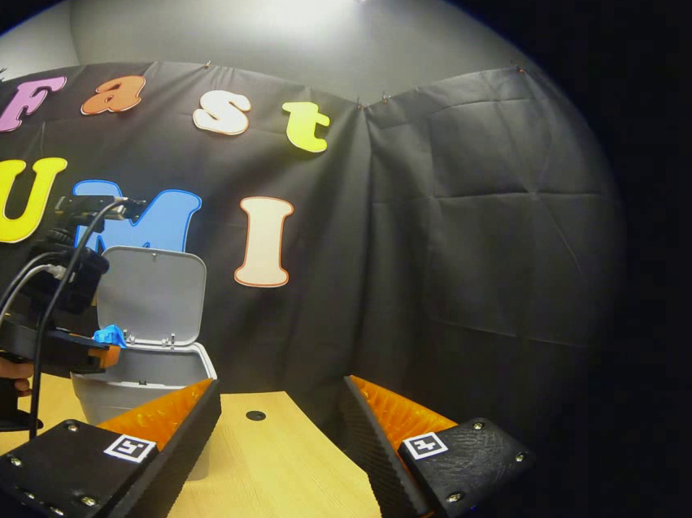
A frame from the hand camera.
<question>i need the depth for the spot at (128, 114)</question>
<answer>458 mm</answer>
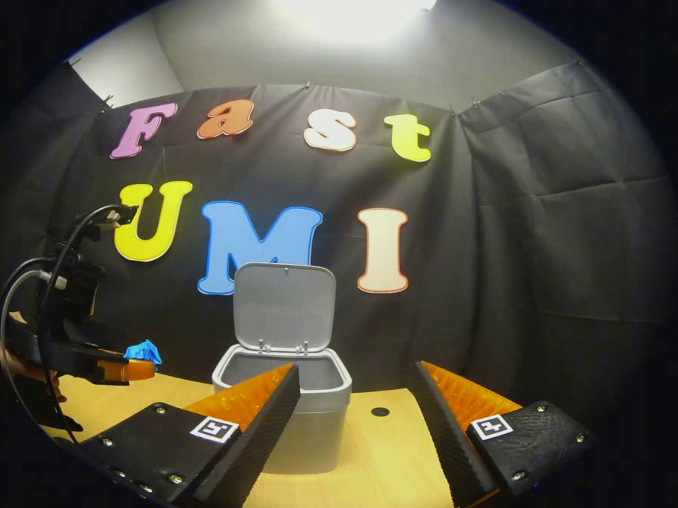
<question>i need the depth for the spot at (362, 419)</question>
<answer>541 mm</answer>
